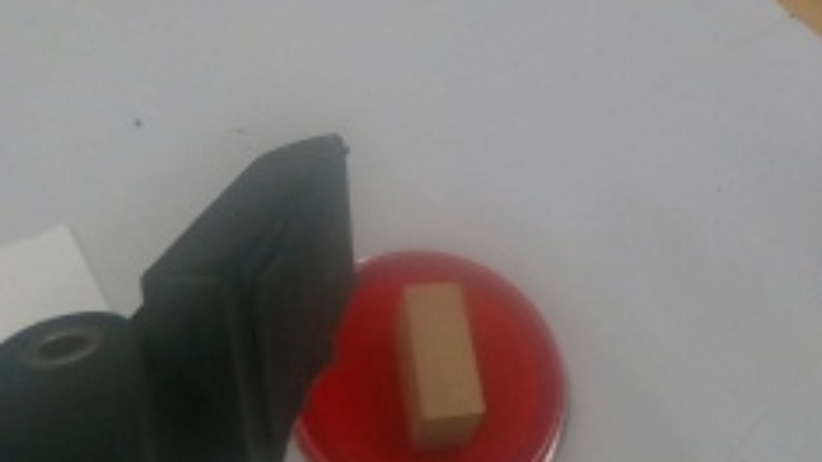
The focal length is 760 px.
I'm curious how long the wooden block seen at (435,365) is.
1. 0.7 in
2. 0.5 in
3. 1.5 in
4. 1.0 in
3
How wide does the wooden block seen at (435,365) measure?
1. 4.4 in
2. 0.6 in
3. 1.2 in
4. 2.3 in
2
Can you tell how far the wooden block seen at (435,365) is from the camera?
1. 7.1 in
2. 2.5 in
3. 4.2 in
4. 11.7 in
1
